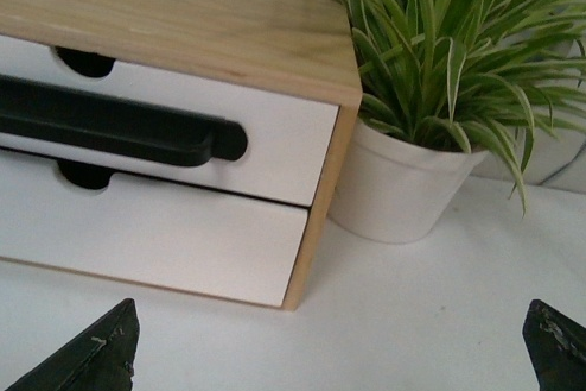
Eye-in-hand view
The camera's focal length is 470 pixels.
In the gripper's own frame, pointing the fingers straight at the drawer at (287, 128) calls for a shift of 6 mm to the left and 43 mm down.
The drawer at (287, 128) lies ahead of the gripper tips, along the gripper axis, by 219 mm.
